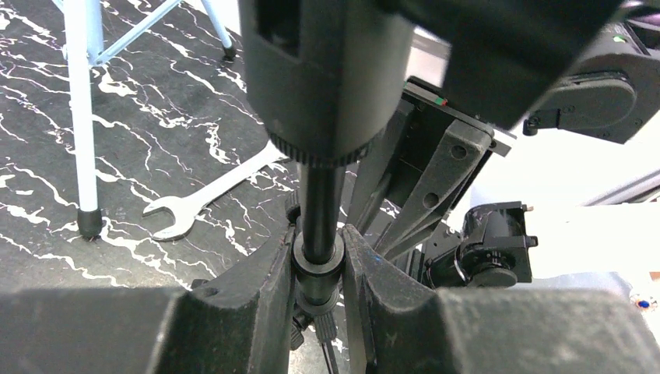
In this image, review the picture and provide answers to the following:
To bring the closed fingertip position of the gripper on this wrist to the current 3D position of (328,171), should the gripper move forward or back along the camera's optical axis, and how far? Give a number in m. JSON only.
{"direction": "back", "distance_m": 0.073}

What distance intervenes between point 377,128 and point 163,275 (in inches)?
12.38

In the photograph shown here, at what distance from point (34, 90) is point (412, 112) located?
40.8cm

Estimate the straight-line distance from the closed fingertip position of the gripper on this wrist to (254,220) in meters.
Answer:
0.26

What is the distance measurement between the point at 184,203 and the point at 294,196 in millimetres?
132

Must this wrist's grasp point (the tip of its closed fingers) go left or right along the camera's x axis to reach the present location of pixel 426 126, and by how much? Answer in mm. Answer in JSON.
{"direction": "right", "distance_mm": 61}

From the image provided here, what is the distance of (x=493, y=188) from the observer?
0.65 meters

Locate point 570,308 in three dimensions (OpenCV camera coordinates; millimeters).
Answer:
(24, 12, 33)

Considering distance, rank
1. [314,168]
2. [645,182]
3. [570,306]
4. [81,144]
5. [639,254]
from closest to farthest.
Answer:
[570,306] < [314,168] < [81,144] < [639,254] < [645,182]

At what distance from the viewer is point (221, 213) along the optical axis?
1.244ft

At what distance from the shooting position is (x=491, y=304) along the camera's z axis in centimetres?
3.3

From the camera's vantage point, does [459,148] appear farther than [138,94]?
No

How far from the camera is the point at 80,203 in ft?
0.96

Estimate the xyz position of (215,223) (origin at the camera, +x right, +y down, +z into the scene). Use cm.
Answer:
(-12.0, 3.6, 37.0)

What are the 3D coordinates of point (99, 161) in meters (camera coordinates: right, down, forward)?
(-0.236, -0.030, 0.351)

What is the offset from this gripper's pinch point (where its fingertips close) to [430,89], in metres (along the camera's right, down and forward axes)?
(0.063, -0.075, 0.043)

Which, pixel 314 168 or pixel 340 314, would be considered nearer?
pixel 314 168

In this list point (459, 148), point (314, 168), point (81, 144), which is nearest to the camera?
point (314, 168)

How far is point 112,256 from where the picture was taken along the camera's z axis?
0.31 metres

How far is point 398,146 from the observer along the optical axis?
20.2 centimetres

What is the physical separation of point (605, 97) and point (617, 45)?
32 mm

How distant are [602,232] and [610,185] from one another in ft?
1.21

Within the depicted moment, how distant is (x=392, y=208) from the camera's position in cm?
50.4

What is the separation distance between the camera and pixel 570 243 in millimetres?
324

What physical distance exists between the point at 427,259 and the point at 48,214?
1.419 ft

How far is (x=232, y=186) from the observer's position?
0.40 m

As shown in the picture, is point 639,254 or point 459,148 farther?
point 639,254
